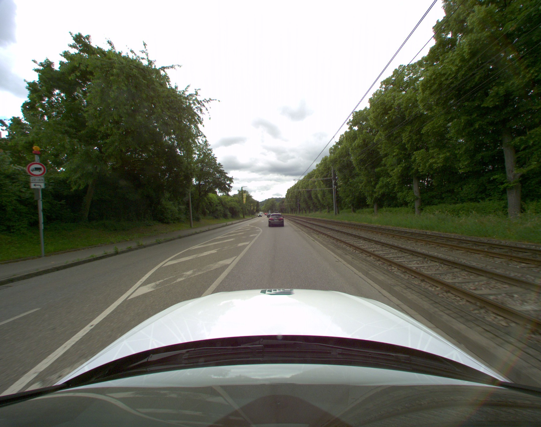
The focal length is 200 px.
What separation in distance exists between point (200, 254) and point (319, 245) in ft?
17.0

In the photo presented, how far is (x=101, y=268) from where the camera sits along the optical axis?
21.1 feet

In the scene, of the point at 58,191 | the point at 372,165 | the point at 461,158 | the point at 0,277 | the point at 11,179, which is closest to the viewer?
the point at 0,277

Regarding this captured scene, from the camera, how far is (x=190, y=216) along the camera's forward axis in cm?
2900

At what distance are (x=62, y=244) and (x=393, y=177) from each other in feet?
89.4

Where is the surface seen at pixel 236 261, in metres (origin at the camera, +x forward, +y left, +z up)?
(6.62, 1.24, -1.59)

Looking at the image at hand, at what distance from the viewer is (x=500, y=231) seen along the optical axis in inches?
352

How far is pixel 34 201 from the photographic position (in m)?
10.3

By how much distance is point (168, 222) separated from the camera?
74.5 feet

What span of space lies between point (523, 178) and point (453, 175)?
410 centimetres

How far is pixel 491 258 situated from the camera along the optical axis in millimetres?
6178

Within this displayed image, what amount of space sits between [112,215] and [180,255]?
12087 mm

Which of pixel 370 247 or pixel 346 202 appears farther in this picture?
pixel 346 202

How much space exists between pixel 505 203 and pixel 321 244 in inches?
493

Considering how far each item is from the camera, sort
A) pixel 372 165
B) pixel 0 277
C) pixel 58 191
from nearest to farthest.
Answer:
1. pixel 0 277
2. pixel 58 191
3. pixel 372 165

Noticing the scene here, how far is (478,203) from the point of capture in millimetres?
13954

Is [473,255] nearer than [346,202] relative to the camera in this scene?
Yes

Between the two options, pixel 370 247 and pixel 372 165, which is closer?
pixel 370 247

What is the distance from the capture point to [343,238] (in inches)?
487

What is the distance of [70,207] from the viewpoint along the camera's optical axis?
546 inches

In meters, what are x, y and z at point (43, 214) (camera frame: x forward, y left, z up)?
(11.51, 13.10, -0.11)

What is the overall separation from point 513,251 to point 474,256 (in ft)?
6.75

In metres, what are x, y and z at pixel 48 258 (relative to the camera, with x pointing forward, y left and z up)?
(8.16, 9.09, -1.83)
